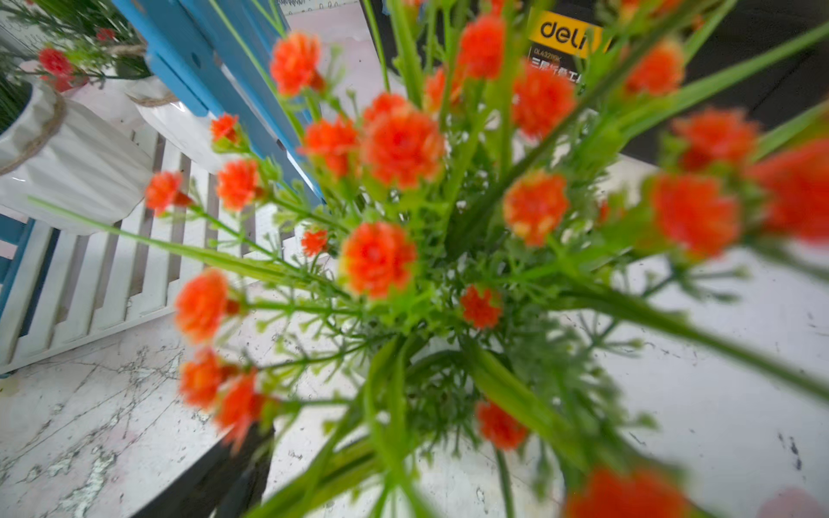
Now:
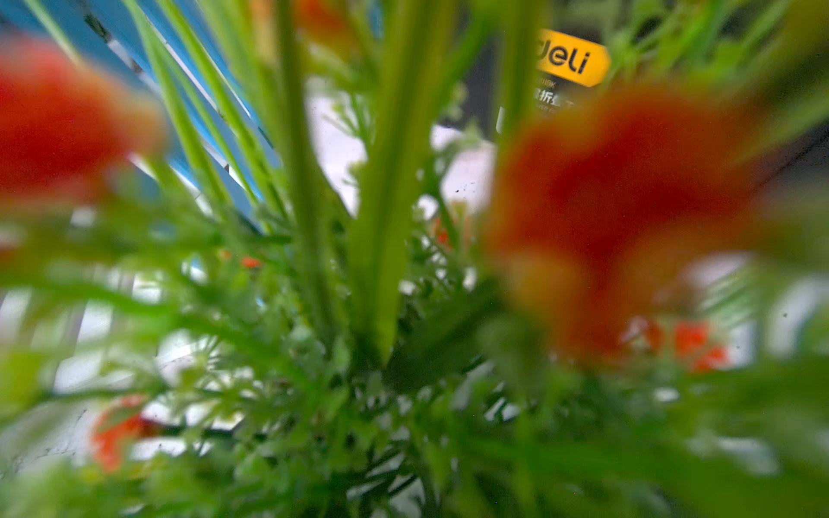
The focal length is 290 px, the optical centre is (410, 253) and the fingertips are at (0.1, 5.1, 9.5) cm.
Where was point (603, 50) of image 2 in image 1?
[598, 30]
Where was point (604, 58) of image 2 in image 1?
[598, 37]
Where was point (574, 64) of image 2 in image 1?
[575, 42]
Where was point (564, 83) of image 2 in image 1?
[567, 57]
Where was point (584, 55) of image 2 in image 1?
[583, 34]
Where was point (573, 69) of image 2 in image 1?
[575, 46]
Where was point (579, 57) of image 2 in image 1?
[579, 36]
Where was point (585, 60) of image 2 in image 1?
[584, 38]
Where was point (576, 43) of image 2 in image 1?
[577, 24]
